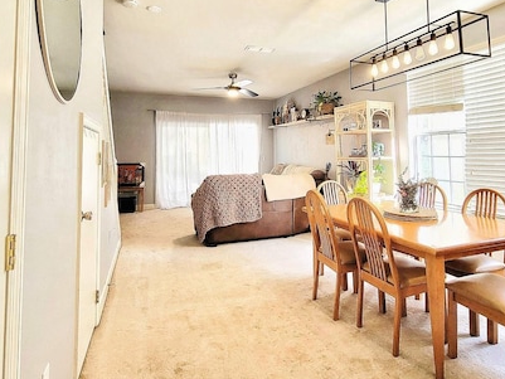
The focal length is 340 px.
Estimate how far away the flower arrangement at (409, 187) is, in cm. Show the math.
Endpoints: (405, 168), (405, 211)
Real span ≈ 34.0 cm
Apparent span = 211 - 168 = 43 px
Distance = focal length × real span / apparent span = 340 × 34.0 / 43 = 268.8 cm
